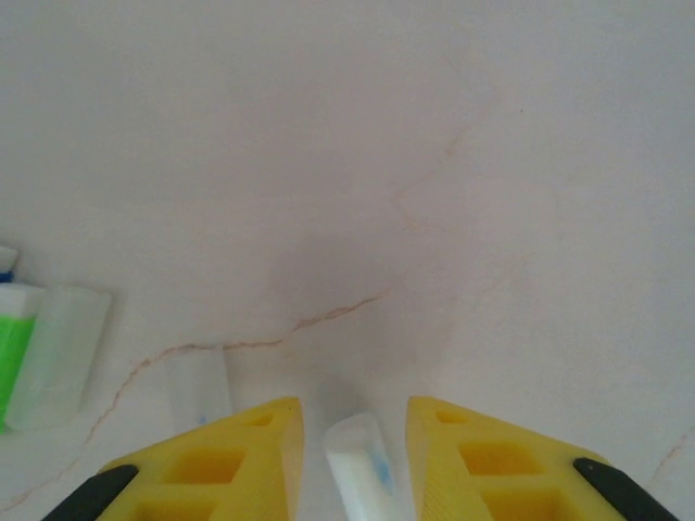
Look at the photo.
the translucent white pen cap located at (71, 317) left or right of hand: Left
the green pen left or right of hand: Left
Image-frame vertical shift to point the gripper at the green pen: Up
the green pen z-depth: 4.2 inches
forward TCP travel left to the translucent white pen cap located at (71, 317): 1.1 inches
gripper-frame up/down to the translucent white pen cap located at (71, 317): 0.3 inches up
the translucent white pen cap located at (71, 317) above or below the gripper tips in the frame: Above
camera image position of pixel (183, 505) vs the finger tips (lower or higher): Lower
